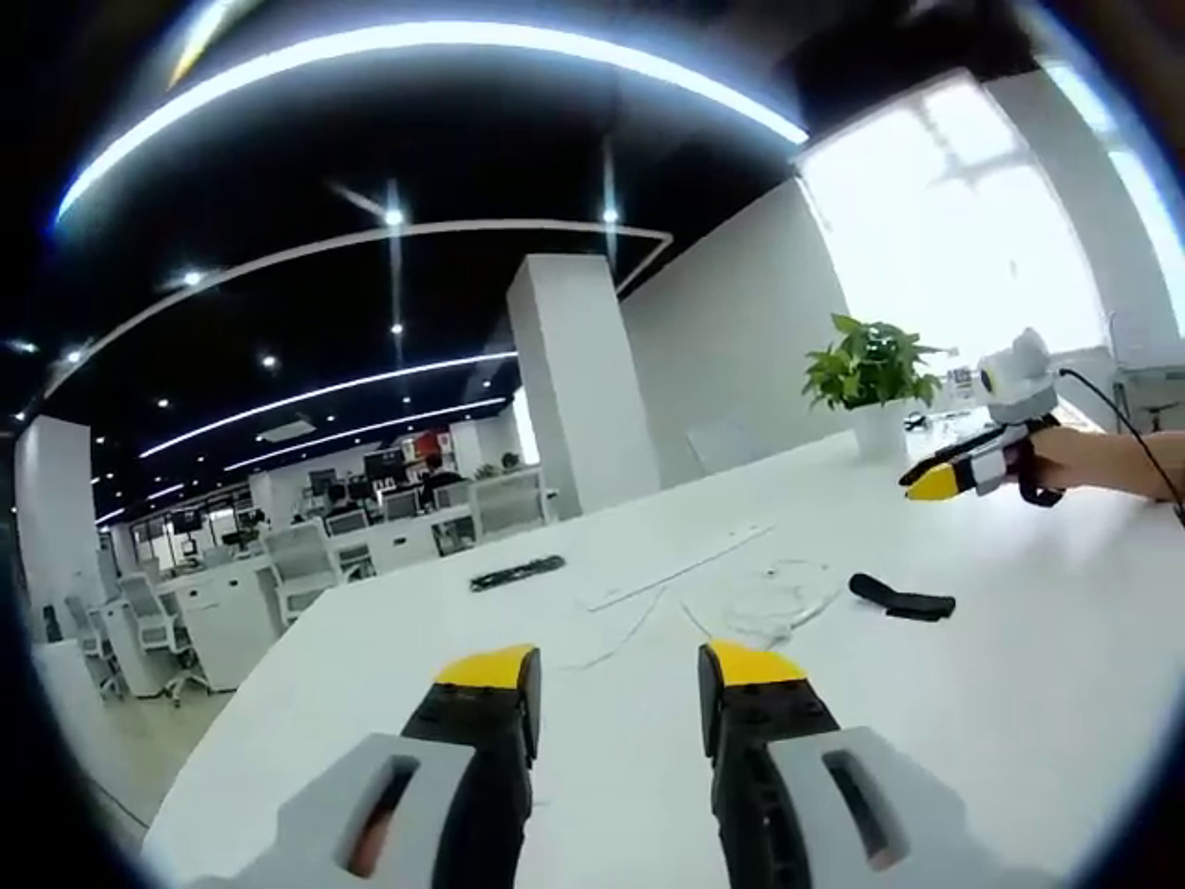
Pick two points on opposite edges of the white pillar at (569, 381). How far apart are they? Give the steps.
Actual size ≈ 85.7 cm
Opposite edges: (527, 391), (634, 367)
Apparent size = √((634 − 527)² + (391 − 367)²) = 110 px
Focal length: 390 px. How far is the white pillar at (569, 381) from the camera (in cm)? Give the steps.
Distance = focal length × actual size ÷ apparent size = 390 × 85.7 ÷ 110 = 303.8 cm
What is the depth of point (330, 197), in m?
1.53
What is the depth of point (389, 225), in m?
1.98
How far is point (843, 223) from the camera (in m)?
1.86
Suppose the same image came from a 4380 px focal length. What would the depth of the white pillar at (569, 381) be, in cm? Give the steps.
Distance = focal length × actual size ÷ apparent size = 4380 × 85.7 ÷ 110 = 3412.4 cm
